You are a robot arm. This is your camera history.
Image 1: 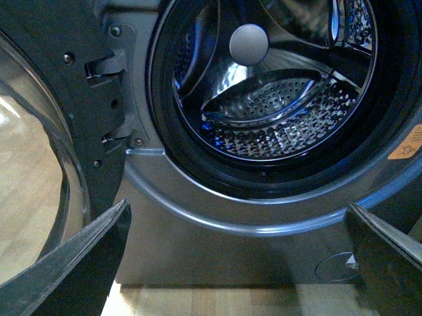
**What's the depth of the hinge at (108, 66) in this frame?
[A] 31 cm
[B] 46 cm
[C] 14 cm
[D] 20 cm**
[A]

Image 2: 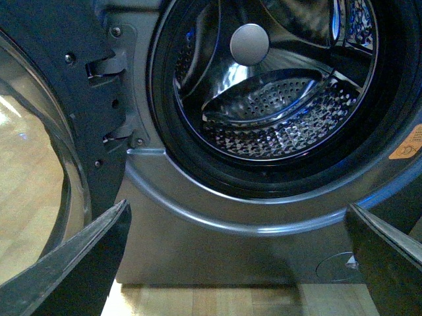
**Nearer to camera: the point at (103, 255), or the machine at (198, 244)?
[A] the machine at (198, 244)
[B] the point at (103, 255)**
[B]

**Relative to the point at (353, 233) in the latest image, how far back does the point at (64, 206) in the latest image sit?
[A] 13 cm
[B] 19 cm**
[B]

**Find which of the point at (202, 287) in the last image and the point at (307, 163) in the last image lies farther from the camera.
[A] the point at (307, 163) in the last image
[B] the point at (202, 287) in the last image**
[B]

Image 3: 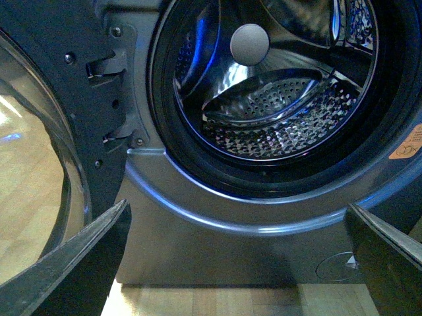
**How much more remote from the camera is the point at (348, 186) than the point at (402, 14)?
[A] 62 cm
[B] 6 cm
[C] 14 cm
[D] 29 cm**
[C]

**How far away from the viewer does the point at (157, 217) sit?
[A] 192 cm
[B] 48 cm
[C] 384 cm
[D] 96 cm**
[B]

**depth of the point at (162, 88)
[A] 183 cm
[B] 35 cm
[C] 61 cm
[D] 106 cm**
[B]

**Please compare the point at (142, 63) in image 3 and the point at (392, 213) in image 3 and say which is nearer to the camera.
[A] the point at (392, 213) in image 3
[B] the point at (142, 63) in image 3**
[B]

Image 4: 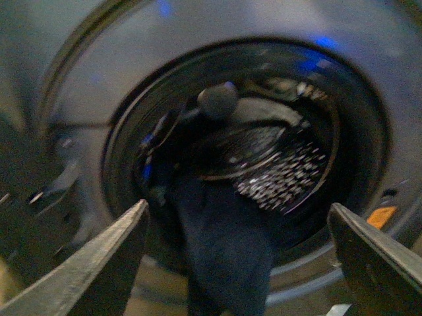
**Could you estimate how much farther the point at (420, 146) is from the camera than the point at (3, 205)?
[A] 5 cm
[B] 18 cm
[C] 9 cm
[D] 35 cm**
[C]

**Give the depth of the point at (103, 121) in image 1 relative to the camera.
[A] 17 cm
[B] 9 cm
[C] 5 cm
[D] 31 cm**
[D]

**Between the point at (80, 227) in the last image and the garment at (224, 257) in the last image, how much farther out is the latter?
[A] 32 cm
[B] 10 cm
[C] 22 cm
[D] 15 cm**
[B]

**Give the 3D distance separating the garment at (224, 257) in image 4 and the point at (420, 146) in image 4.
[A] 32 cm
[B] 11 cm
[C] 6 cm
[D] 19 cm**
[A]

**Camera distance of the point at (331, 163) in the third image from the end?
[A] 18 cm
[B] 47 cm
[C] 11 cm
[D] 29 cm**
[B]

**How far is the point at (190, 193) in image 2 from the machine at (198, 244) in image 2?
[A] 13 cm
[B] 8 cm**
[A]

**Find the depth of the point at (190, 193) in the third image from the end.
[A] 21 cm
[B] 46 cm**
[B]

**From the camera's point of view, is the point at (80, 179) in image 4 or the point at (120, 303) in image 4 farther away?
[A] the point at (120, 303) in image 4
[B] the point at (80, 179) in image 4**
[B]

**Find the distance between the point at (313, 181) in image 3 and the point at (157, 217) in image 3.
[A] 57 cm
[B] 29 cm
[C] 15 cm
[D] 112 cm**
[B]

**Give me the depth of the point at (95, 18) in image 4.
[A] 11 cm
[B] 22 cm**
[B]

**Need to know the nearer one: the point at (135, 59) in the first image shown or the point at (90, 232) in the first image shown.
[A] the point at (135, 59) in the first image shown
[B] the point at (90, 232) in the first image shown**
[B]

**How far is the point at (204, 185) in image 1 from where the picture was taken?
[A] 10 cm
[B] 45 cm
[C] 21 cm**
[B]

